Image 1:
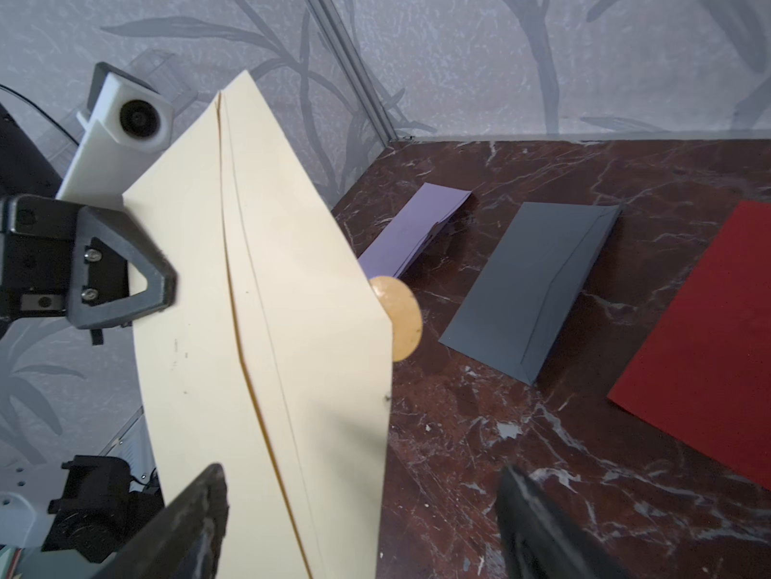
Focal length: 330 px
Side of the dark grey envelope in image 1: right.
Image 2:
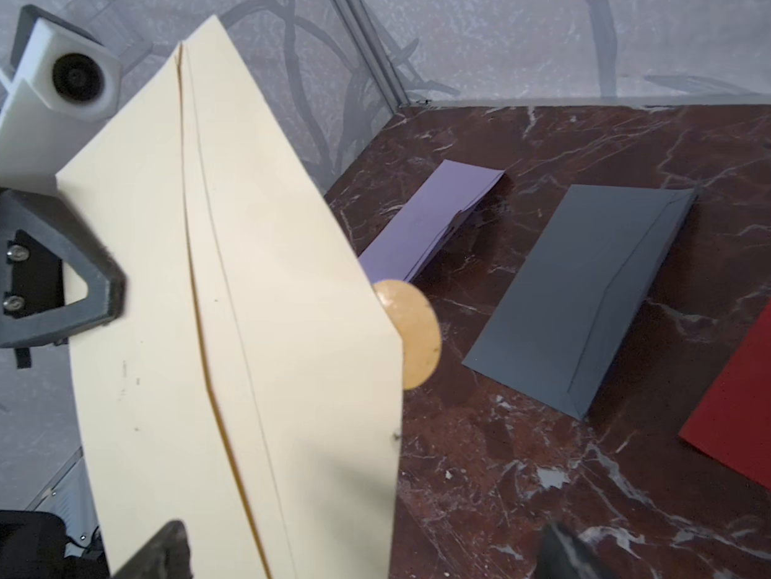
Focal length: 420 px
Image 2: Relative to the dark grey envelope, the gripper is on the left.
